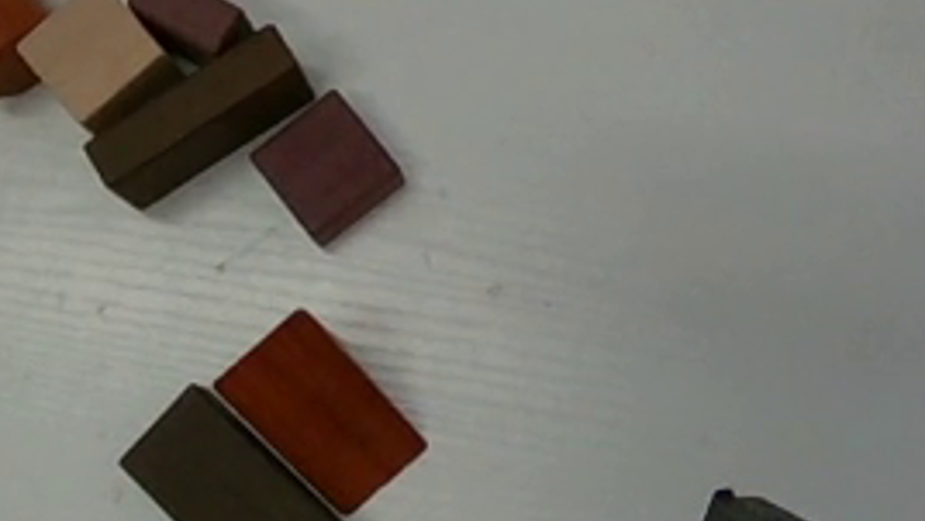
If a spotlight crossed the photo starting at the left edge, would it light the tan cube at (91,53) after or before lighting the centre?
before
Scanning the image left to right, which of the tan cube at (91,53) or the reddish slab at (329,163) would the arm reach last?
the reddish slab
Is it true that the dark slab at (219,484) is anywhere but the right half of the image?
yes
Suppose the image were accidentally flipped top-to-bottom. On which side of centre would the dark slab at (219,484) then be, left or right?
left
